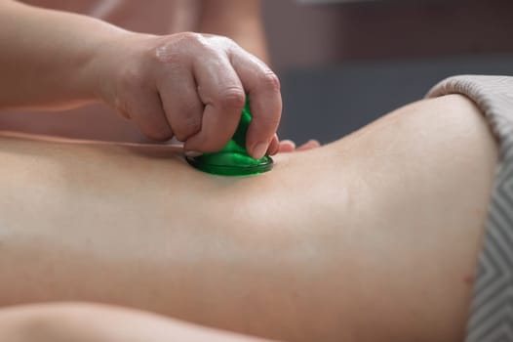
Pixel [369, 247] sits 53.7 cm from the camera.
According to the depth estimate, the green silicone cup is 60.9 cm from the camera.
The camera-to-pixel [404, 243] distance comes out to 53.3 cm.
